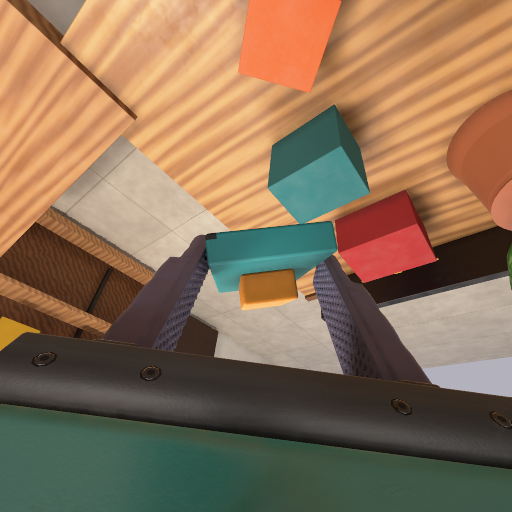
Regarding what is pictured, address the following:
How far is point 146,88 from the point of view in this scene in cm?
70.9

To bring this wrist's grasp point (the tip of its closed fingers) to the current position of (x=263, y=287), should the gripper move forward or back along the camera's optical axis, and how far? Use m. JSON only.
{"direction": "back", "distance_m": 0.019}

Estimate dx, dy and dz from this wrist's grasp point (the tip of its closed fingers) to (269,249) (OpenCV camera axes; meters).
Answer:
(0.002, -0.006, -0.050)

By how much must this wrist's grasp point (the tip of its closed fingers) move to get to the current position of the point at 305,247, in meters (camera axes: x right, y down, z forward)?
(0.021, -0.007, -0.048)

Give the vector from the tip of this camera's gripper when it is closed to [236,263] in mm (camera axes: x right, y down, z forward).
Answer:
(-15, 1, -51)

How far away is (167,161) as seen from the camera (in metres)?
0.860

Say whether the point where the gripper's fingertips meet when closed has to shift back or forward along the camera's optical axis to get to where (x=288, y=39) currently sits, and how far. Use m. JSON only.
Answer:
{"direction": "forward", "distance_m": 0.300}

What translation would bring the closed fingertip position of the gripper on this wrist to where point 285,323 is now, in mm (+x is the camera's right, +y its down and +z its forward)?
(331, 766, 3229)

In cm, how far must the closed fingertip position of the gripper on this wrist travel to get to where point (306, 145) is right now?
53.7

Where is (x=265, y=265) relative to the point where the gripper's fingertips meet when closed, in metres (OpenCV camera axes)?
(0.000, 0.003, -0.035)

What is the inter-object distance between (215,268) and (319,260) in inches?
2.48

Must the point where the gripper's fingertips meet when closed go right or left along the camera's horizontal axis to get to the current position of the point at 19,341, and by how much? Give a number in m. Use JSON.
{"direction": "left", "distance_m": 0.062}

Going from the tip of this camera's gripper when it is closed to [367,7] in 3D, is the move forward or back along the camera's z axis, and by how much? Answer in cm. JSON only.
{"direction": "forward", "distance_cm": 35.1}

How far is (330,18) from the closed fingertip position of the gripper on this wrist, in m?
0.483

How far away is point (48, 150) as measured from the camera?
2.771 ft

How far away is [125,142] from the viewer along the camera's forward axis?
1.824 metres

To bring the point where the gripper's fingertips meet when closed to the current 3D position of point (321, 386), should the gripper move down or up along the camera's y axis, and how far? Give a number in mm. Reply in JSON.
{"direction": "down", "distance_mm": 29}

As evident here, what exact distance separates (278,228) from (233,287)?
0.104 meters

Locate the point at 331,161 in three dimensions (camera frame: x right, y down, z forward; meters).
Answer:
(0.153, -0.191, 0.611)
